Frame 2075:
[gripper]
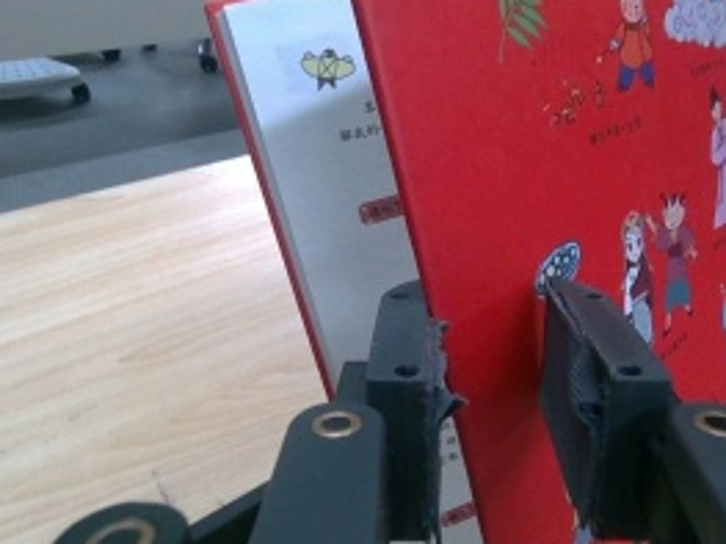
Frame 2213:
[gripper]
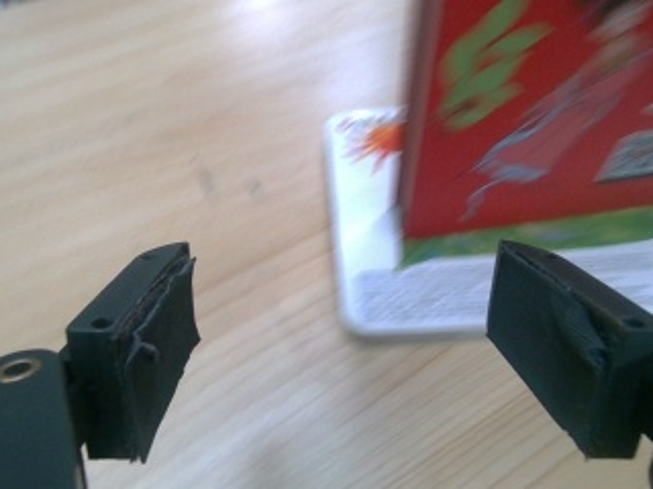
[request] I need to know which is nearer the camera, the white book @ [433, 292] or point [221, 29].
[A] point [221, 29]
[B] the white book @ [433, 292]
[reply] B
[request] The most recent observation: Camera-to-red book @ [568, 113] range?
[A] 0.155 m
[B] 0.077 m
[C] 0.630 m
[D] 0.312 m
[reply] A
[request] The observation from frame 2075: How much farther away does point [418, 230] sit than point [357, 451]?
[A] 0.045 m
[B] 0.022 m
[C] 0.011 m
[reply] B
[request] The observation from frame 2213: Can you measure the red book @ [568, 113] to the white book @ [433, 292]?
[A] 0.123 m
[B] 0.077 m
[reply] B
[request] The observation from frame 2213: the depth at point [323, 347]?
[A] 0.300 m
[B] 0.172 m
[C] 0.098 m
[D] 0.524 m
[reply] B
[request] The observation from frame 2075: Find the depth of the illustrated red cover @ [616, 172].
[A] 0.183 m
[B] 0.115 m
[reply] B
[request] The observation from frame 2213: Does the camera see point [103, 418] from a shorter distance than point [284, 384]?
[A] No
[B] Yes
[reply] B
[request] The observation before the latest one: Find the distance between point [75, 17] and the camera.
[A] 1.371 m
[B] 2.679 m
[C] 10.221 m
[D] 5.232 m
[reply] A
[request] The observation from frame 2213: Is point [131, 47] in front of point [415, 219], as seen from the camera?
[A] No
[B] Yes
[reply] A
